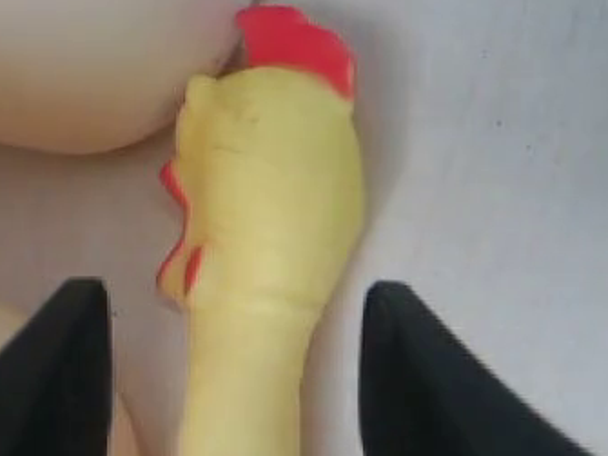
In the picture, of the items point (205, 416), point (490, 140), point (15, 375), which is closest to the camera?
point (15, 375)

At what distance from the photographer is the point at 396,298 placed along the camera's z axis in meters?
0.11

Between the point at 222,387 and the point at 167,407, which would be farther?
the point at 167,407

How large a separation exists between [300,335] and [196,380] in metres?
0.02

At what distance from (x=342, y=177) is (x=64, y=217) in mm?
87

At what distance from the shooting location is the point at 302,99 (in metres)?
0.19

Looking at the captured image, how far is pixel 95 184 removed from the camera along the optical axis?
235 millimetres

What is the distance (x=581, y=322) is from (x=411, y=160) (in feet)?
0.16

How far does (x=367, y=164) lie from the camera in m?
0.21

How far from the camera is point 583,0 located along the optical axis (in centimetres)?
20.2

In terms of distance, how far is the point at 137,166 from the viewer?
0.762 ft

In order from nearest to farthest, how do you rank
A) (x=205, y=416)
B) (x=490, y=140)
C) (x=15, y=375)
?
(x=15, y=375) < (x=205, y=416) < (x=490, y=140)

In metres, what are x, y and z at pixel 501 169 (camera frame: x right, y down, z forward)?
(0.043, -0.013, 0.199)

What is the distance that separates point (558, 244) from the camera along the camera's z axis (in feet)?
0.63

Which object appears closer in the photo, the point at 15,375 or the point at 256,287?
the point at 15,375

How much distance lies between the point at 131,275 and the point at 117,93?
0.05 meters

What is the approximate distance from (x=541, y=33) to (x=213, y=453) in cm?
11.5

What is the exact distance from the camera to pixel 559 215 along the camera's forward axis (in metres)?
0.19

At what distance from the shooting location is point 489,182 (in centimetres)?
19.9

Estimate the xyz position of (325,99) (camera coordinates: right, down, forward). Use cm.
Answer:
(0.5, -2.7, 18.9)

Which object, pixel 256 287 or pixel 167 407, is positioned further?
pixel 167 407

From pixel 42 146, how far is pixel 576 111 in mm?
127

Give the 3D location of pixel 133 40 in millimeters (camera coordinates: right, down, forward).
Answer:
(-38, -41, 192)
